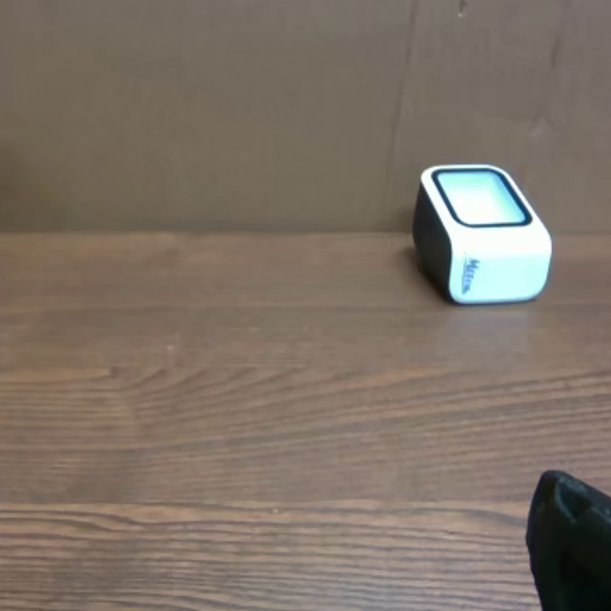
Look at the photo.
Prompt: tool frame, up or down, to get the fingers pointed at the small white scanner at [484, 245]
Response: It's down.

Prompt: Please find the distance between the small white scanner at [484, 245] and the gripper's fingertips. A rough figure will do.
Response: 43 cm from the fingertips.

